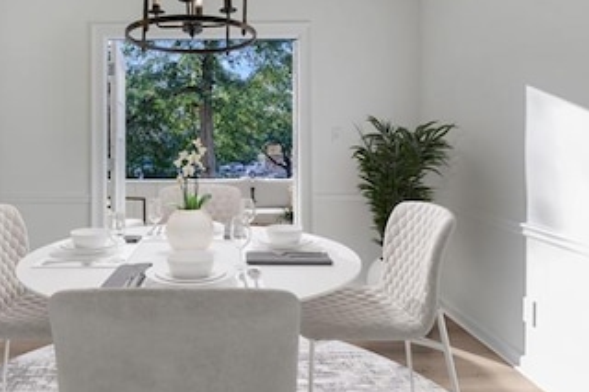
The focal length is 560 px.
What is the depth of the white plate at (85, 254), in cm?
201.8
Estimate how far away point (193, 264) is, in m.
1.652
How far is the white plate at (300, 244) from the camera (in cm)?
216.6
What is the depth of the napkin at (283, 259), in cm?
195.8
